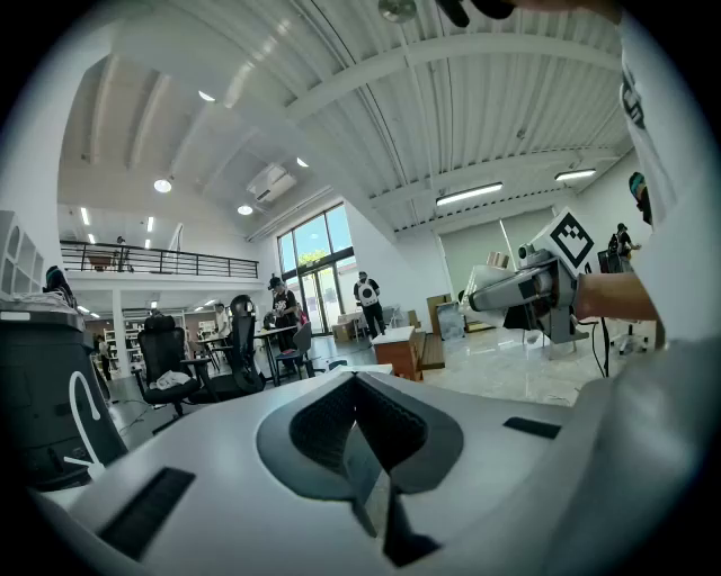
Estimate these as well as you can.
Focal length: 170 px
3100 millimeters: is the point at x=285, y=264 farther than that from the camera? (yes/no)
Yes

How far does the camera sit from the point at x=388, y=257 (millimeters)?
Somewhere near 4413 millimeters.

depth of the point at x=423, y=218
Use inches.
Roughly 145.2 inches from the viewpoint.

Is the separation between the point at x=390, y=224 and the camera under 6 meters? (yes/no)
Yes

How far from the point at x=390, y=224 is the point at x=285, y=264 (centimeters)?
Somewhere around 447.6 centimeters.

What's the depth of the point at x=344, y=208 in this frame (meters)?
About 5.302 meters from the camera.

